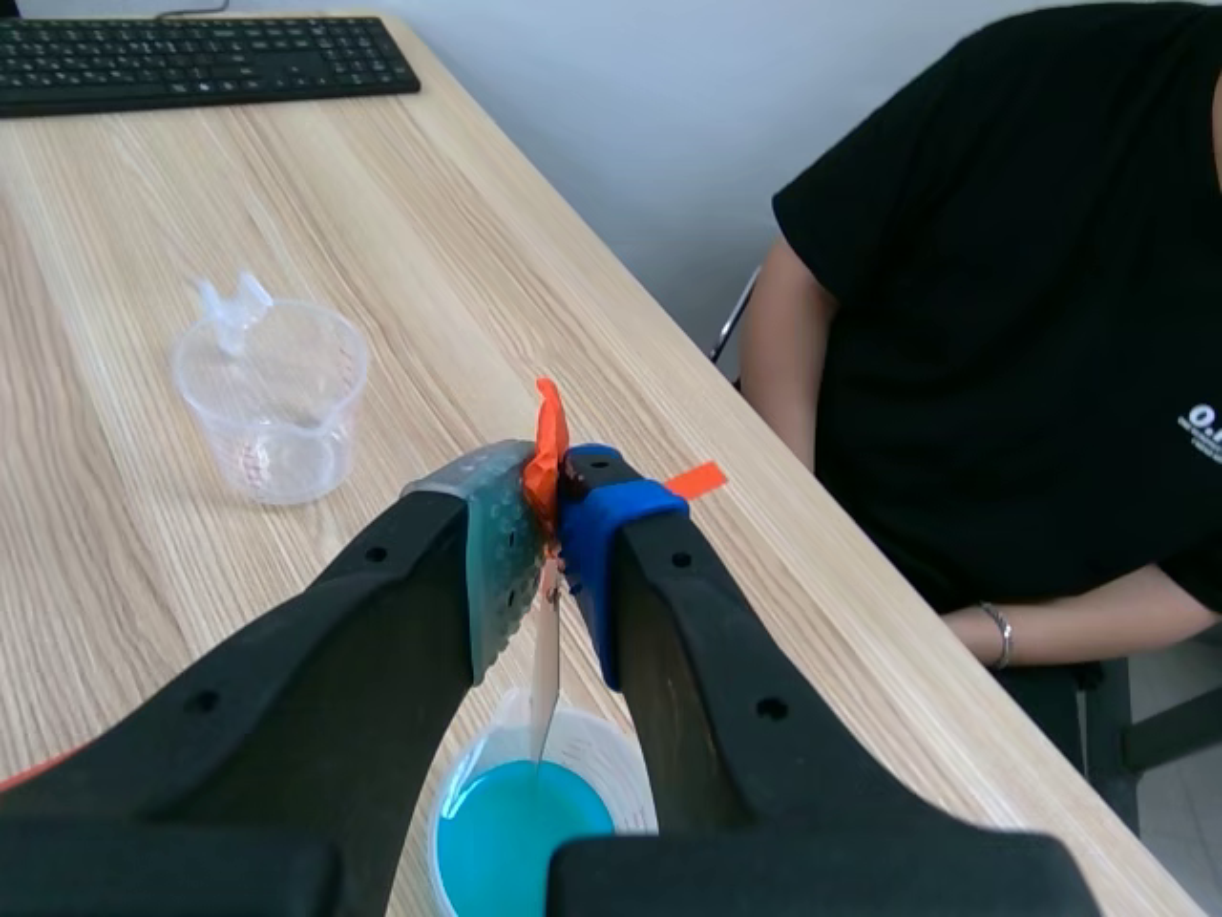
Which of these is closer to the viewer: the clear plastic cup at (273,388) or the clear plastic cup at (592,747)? The clear plastic cup at (592,747).
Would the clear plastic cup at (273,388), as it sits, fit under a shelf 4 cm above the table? No.
